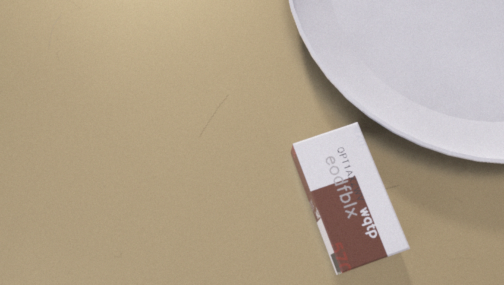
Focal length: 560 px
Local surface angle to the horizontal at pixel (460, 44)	0°
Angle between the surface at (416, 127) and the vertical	65°
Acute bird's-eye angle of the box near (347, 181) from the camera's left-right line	71°
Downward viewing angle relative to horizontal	74°
